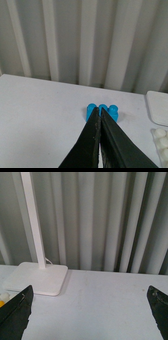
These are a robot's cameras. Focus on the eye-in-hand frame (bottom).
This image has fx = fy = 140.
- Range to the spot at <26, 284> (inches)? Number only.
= 19
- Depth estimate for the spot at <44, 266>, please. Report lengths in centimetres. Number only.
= 57
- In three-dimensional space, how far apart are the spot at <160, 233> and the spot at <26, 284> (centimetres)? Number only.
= 52
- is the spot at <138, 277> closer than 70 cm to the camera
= yep
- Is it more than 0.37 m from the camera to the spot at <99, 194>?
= yep
